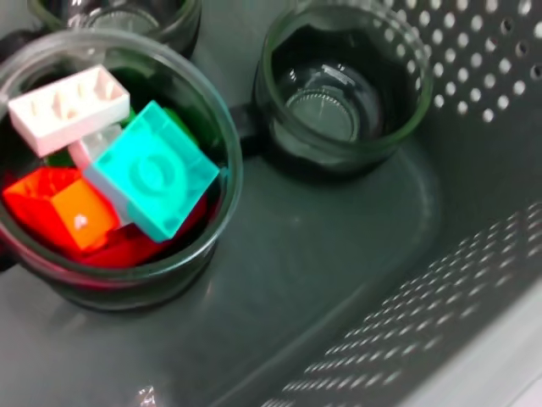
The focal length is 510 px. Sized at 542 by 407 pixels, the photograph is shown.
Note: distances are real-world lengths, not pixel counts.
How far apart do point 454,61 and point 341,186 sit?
0.07m

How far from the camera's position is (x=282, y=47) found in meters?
0.23

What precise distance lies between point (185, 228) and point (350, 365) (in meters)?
0.07

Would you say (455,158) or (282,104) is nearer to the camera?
(282,104)

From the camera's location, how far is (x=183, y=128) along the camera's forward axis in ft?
0.60

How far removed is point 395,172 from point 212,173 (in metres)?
0.12

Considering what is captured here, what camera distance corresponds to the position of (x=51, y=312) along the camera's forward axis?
21.6cm

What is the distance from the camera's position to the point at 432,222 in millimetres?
254

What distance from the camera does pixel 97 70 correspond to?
167mm

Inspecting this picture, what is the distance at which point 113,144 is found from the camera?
0.15 m

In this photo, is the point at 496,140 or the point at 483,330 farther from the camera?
the point at 496,140

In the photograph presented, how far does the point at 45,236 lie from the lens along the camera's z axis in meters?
0.16

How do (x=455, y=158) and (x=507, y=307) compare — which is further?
(x=455, y=158)

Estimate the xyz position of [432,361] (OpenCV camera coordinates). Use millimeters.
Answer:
(28, 26, 86)

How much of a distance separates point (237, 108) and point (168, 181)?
7.6 centimetres

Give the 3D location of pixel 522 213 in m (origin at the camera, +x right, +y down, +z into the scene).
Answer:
(0.081, 0.002, 0.163)

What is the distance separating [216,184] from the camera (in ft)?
0.57
